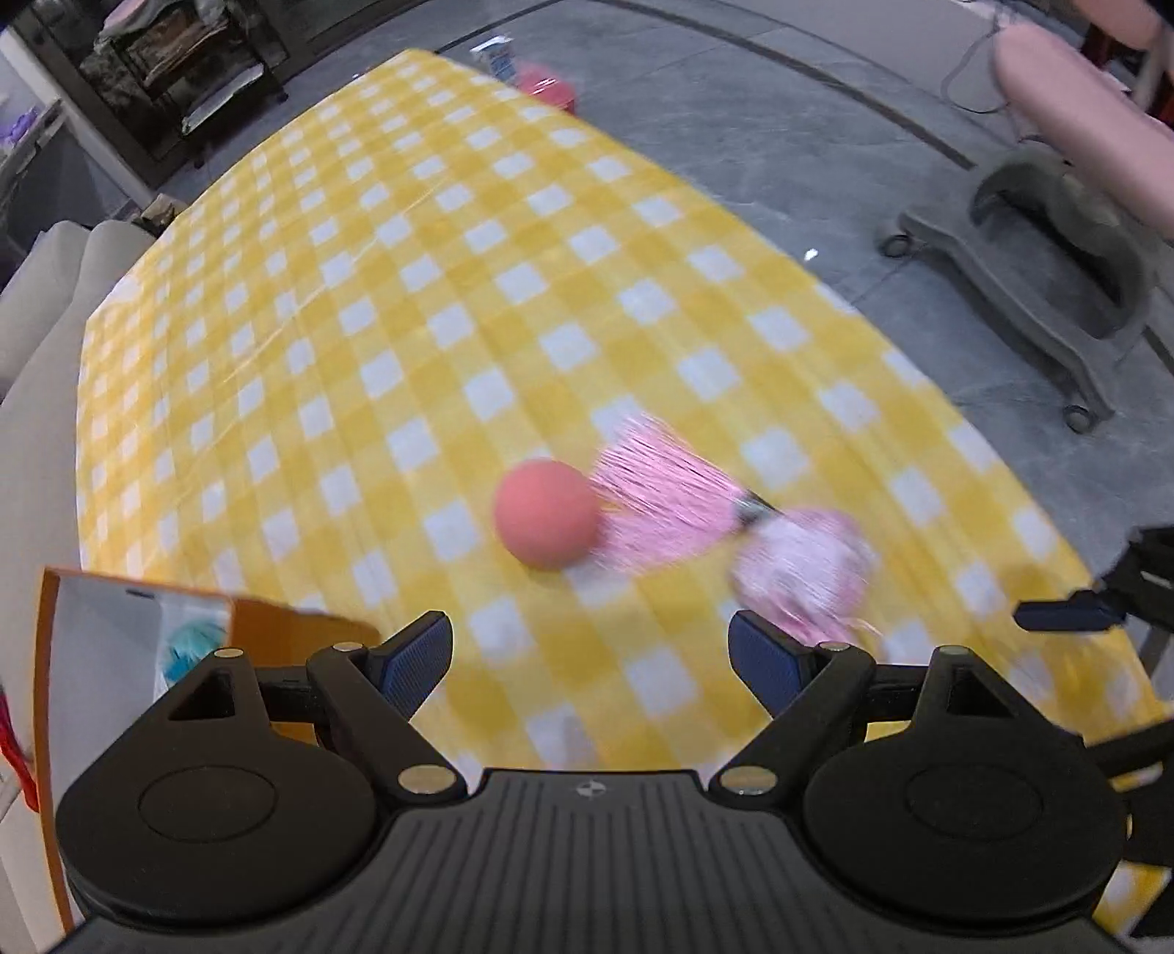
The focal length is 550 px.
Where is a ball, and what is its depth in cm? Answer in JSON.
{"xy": [546, 514], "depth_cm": 24.4}
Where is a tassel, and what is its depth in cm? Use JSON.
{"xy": [662, 506], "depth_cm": 26.8}
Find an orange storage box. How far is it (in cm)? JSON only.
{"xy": [287, 631], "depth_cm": 22.1}
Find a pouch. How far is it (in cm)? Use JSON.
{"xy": [804, 565], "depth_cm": 22.5}
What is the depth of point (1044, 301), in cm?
57.6
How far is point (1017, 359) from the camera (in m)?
0.66
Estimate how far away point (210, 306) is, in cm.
42.0
